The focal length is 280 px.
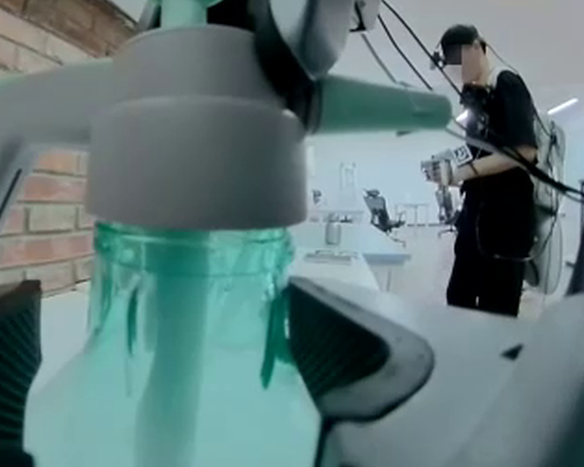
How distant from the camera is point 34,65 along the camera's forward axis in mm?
285

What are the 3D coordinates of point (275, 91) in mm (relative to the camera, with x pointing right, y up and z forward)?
(-2, 37, 71)

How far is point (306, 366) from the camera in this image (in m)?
0.122

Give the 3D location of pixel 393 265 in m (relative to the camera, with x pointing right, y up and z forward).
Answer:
(0.405, -0.135, 1.221)

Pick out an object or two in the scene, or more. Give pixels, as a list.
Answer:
- translucent green spray bottle [173,453]
- person [497,171]

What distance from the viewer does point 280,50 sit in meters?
0.060

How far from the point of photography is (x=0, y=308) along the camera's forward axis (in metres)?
0.062

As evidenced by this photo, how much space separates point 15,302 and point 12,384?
0.032 meters

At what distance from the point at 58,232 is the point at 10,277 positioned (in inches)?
5.10

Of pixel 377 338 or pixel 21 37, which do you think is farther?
pixel 21 37

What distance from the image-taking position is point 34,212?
35.7 cm

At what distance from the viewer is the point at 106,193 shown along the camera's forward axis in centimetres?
5.9

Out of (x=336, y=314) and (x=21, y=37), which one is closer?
(x=336, y=314)

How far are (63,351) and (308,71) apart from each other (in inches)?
16.74

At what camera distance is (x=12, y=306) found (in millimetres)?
66

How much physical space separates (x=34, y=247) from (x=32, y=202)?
85 millimetres

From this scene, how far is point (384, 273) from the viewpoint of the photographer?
1.231m
